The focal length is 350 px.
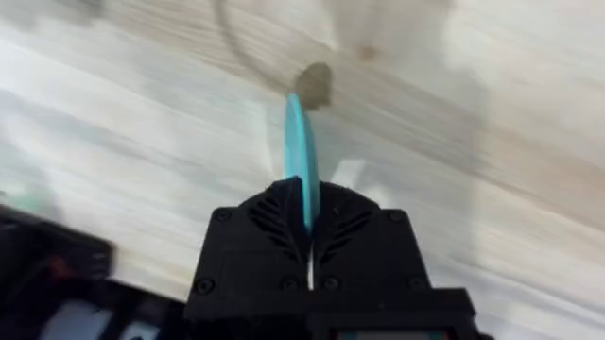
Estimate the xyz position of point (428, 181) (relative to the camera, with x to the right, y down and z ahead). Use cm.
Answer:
(9.9, 1.4, 28.0)

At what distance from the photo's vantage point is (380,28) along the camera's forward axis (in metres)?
0.213

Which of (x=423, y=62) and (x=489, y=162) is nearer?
(x=423, y=62)

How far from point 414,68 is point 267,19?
0.100 m

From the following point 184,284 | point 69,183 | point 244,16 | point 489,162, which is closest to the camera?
point 244,16

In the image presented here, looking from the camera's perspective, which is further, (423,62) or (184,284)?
(184,284)

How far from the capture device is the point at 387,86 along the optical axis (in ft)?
0.770

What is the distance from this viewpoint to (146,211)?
341 millimetres

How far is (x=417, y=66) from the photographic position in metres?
0.224

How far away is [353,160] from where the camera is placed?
0.276 m

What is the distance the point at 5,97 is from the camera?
0.280 m

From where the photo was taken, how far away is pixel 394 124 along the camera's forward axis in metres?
0.252

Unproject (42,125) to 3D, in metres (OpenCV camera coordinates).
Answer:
(-0.224, -0.034, 0.292)

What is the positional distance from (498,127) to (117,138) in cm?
29.8

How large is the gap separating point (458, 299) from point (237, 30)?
7.79 inches

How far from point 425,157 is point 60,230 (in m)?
0.370

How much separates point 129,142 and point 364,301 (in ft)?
0.848

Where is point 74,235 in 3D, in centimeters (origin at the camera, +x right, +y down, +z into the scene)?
(-24.5, 7.5, 36.4)

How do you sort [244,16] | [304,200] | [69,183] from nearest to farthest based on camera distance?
[304,200]
[244,16]
[69,183]

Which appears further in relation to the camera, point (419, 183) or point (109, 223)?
point (109, 223)

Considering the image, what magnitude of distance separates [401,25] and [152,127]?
202 mm

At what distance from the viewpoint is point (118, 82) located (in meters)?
0.258

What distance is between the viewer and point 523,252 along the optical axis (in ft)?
1.043
